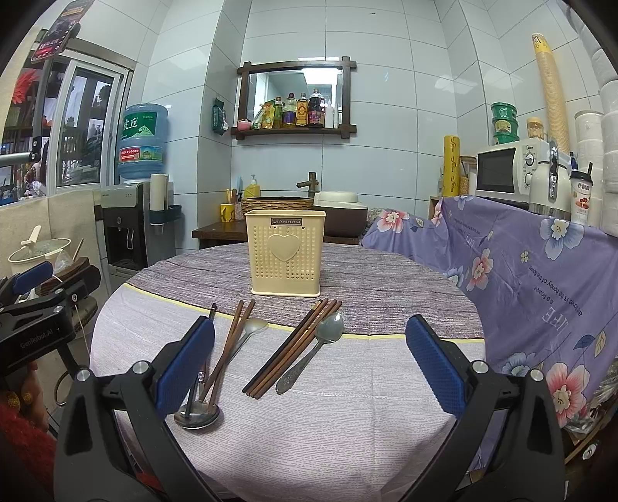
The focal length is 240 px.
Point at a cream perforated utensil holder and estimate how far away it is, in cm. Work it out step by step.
Pixel: (284, 239)
Edge pixels: (249, 252), (321, 254)
Apparent span = sqrt((321 - 249)**2 + (254 - 252)**2) = 72 px
True span ~ 12.9 cm
Distance from the camera = focal length * true span / apparent span = 240 * 12.9 / 72 = 43.0 cm
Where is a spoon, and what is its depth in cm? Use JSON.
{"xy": [329, 331], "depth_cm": 31.3}
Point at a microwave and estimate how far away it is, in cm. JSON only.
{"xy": [505, 168], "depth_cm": 67.3}
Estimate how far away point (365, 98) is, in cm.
122.5
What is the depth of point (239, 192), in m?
1.42
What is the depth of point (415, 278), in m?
0.52
